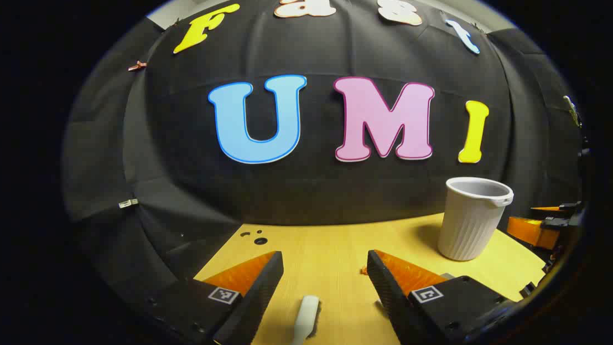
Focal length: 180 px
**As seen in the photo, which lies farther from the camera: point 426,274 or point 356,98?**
point 356,98

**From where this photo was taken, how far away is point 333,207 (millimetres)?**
633 mm

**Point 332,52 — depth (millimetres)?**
438 mm

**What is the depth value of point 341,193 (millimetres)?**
610 mm

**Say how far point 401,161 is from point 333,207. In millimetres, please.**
309 mm

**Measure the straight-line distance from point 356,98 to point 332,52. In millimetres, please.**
198 mm

